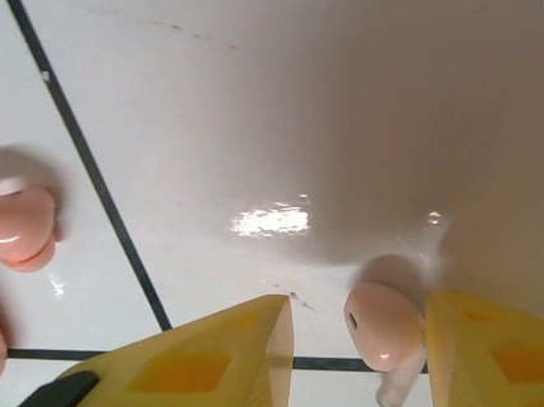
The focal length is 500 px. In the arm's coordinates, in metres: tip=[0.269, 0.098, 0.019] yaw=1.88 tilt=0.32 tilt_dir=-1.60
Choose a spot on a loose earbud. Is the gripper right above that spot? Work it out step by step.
Loose earbud: at (385, 322)
Where the gripper would land: (365, 299)
Error right in the picture ≈ 0.004 m
Error up in the picture ≈ -0.003 m
Picture right, in the arm's axes = (cos(yaw), sin(yaw)) = (cos(1.88), sin(1.88)) = (-0.304, 0.953)
Picture up, in the arm's axes = (-sin(yaw), cos(yaw)) = (-0.953, -0.304)
Move = error right * picture right + error up * picture up = 0.004 * (-0.304, 0.953) + (-0.003) * (-0.953, -0.304) = (0.002, 0.005) m
Target = tip + move = (0.269, 0.098) + (0.002, 0.005) = (0.271, 0.103) m
Length of the move = sqrt(0.002^2 + 0.005^2) = 0.005 m
Lined up (within 0.02 m)? 0.005 < 0.02, so yes
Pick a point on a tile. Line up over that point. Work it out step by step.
Tile: at (321, 15)
Where the gripper would land: (365, 299)
Error right in the picture ≈ -0.008 m
Error up in the picture ≈ 0.054 m
Picture right, in the arm's axes = (cos(yaw), sin(yaw)) = (cos(1.88), sin(1.88)) = (-0.304, 0.953)
Picture up, in the arm's axes = (-sin(yaw), cos(yaw)) = (-0.953, -0.304)
Move = error right * picture right + error up * picture up = -0.008 * (-0.304, 0.953) + 0.054 * (-0.953, -0.304) = (-0.049, -0.024) m
Target = tip + move = (0.269, 0.098) + (-0.049, -0.024) = (0.220, 0.074) m
Length of the move = sqrt((-0.049)^2 + (-0.024)^2) = 0.055 m
Lined up before moving (within 0.02 m)? 0.055 >= 0.02, so no
